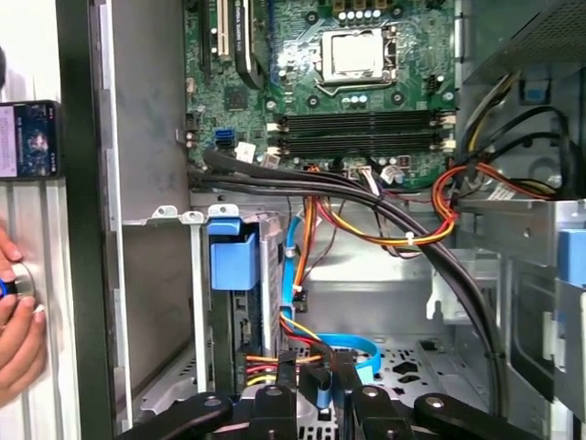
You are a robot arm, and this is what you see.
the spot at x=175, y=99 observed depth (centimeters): 32.9
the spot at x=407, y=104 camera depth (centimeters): 32.3
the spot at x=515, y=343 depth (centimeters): 22.4
